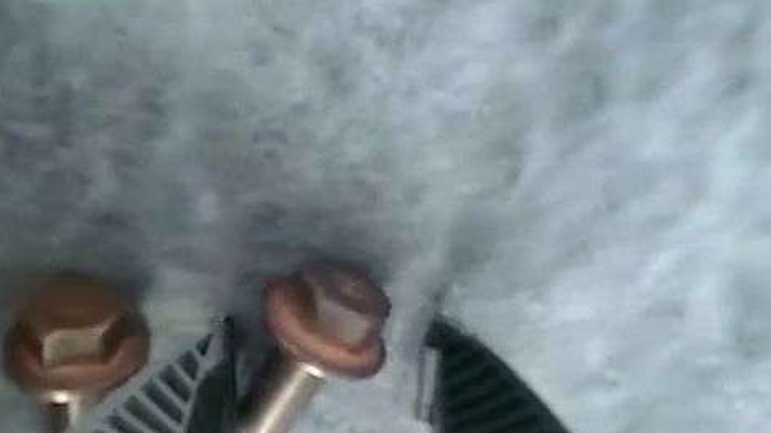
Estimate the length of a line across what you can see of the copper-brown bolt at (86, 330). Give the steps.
Physical size ~ 2.1 cm
Edge pixels: (20, 385), (127, 298)
Apparent size = sqrt((127 - 20)**2 + (385 - 298)**2) = 138 px
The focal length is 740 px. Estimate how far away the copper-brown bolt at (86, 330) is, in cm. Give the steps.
Depth = focal length * physical size / apparent size = 740 * 2.1 / 138 = 11.3 cm
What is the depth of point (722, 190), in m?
0.122
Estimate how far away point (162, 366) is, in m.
0.112
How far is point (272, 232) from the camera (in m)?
0.121
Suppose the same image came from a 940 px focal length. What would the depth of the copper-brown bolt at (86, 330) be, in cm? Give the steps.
Depth = focal length * physical size / apparent size = 940 * 2.1 / 138 = 14.3 cm
